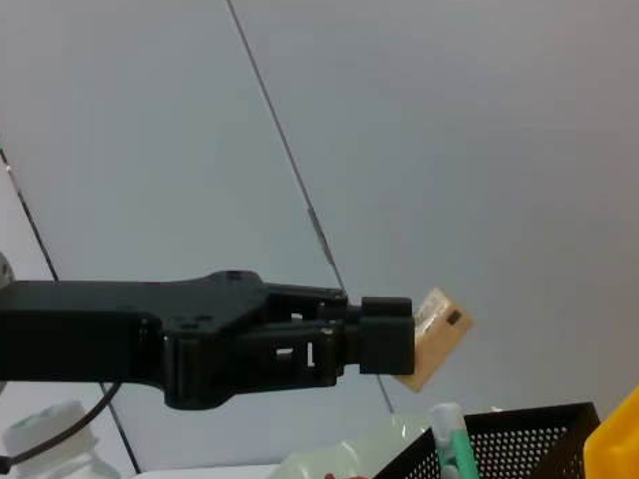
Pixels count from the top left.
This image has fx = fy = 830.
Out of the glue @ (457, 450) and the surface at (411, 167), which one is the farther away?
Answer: the surface at (411, 167)
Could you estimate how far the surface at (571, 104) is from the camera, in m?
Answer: 0.497 m
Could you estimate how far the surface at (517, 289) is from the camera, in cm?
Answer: 55.8 cm
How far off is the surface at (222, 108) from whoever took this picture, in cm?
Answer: 68.8 cm
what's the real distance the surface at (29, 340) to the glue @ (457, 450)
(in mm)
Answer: 172 mm
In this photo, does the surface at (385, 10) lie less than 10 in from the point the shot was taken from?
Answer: no
